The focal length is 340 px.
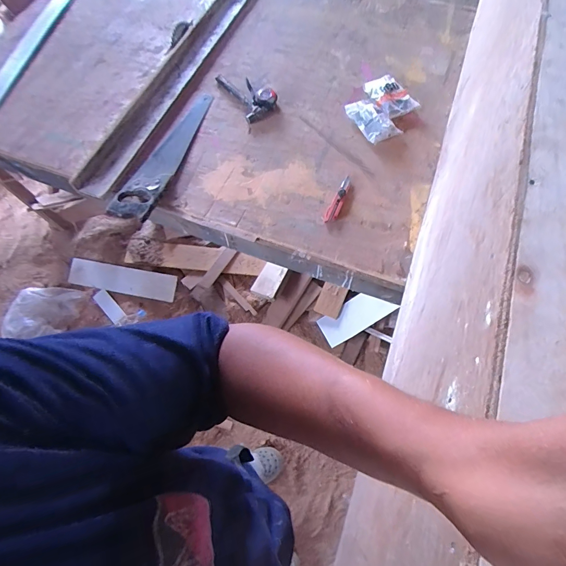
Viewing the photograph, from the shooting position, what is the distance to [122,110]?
1.18 meters

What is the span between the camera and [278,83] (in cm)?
122.6

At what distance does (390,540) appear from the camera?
15.53 inches

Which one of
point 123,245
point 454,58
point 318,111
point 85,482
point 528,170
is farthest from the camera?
point 123,245

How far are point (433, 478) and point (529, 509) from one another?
37 millimetres

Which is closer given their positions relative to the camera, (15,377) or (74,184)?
(15,377)

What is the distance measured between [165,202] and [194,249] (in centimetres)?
82.4

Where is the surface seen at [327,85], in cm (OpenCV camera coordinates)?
(15.2, -67.7, 117.5)

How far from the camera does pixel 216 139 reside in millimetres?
1094

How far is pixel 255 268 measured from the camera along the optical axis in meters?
1.75

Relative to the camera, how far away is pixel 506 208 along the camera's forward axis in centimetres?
37.6

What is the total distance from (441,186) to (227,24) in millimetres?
1118

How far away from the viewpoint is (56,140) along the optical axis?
1143mm

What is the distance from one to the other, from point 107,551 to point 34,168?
51.45 inches

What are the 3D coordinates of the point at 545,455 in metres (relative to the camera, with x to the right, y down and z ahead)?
(0.090, 0.059, 0.118)

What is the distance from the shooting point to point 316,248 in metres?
0.91

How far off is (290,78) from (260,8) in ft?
1.54

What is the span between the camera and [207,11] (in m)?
1.32

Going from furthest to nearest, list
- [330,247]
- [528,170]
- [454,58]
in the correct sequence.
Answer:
[454,58]
[330,247]
[528,170]

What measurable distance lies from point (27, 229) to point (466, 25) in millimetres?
2378

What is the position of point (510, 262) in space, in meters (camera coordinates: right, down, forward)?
(0.221, -0.019, 0.334)

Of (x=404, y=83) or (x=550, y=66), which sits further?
(x=404, y=83)

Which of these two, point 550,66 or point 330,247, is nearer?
point 550,66
